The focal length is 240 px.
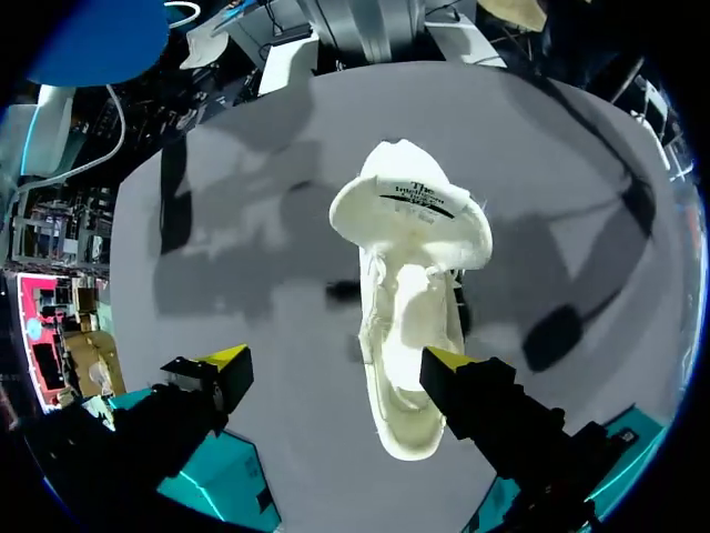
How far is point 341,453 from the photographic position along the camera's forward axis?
254mm

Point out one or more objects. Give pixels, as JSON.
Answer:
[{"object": "shoe", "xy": [411, 322]}]

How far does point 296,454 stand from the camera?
0.272m

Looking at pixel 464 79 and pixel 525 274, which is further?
pixel 464 79

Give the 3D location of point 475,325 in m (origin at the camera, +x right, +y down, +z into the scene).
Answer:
(0.140, 0.066, 0.224)

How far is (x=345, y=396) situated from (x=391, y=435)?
132 millimetres

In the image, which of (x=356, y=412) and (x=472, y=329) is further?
(x=356, y=412)

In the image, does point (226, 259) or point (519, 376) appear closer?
point (519, 376)

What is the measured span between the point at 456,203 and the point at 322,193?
0.221 meters

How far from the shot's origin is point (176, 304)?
345 mm

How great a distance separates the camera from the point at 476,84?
0.228 metres

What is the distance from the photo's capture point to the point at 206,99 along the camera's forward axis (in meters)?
1.460

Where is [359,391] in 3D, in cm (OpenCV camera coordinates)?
(1.5, 15.1, 25.4)

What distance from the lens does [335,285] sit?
26.8 centimetres

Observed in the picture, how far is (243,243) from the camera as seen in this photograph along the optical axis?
0.306m

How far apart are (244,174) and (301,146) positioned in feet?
0.323

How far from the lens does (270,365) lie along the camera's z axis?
287 millimetres

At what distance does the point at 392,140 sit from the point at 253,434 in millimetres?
485
